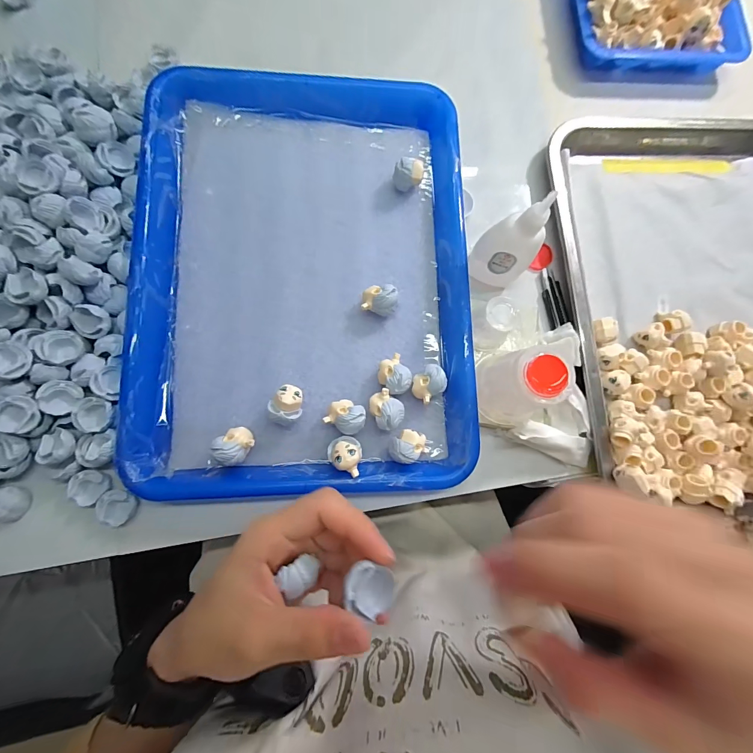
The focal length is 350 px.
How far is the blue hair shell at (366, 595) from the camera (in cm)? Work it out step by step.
Opposite edges: (369, 561), (369, 621)
Actual size ≈ 2.7 cm
Apparent size = 621 - 561 = 60 px
Distance from the camera = focal length × actual size / apparent size = 350 × 2.7 / 60 = 15.8 cm
